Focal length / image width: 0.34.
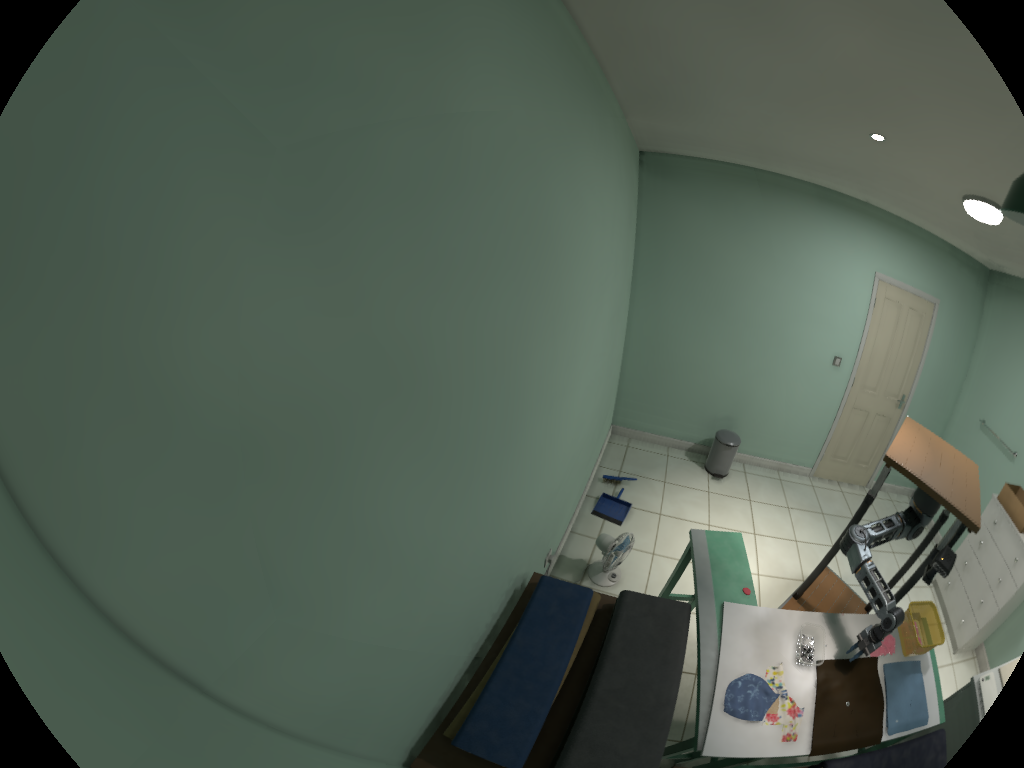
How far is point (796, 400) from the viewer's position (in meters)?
2.37

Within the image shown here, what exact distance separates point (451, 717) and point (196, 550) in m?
1.09

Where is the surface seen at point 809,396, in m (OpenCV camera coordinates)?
(2.638, 0.111, 2.297)

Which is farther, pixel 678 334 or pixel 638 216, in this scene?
pixel 678 334

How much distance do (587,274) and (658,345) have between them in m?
1.86

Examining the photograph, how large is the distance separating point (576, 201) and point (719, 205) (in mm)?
2023

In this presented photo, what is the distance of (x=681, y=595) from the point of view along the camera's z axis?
148.7 centimetres

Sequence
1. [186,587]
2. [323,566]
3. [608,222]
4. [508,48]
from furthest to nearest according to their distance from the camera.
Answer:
[608,222]
[508,48]
[323,566]
[186,587]

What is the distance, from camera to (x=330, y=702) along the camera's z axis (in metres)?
0.34

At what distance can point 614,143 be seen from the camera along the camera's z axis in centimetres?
134.3

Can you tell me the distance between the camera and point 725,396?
2.69 meters

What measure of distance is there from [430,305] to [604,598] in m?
1.33

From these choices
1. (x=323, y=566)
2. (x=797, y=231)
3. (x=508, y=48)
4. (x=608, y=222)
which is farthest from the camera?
(x=797, y=231)

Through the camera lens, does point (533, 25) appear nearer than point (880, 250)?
Yes

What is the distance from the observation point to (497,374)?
0.70 meters

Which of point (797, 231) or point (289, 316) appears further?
point (797, 231)

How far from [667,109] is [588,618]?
2358 millimetres

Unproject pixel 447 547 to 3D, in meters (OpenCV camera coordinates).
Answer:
(-0.130, 0.328, 0.639)

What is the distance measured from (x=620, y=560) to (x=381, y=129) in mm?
2019

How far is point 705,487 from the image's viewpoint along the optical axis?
8.353ft

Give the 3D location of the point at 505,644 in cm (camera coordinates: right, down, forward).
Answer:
(-2.3, 91.9, 99.0)

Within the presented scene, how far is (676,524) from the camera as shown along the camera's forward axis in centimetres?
221.0

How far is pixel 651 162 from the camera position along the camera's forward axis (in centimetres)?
222.5
